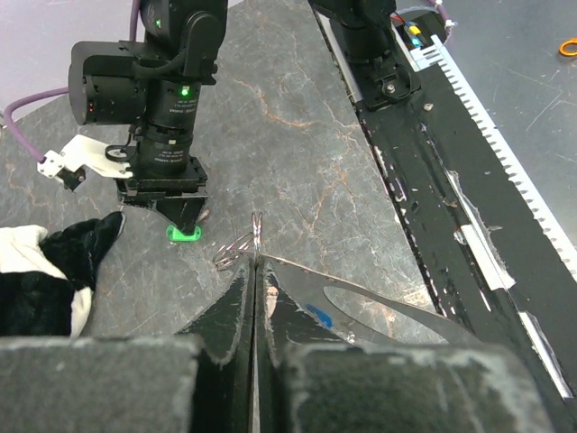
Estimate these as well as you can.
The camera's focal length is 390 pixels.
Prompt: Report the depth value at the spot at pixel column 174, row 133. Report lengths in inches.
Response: 15.2 in.

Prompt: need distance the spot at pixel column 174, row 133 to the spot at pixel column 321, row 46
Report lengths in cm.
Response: 31.5 cm.

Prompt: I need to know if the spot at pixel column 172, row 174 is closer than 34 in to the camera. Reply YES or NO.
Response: YES.

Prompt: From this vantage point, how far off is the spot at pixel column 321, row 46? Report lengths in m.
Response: 0.592 m.

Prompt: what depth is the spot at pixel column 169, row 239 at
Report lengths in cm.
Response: 52.4 cm.

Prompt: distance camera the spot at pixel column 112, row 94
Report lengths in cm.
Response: 32.4 cm.

